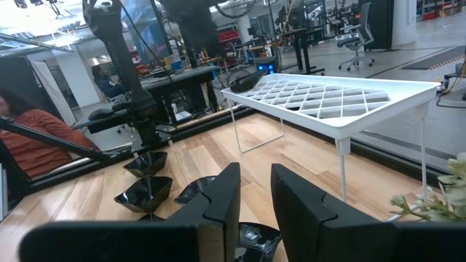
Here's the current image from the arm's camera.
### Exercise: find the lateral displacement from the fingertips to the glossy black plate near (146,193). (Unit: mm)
177 mm left

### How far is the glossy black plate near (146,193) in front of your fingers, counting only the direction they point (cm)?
roughly 28.5 cm

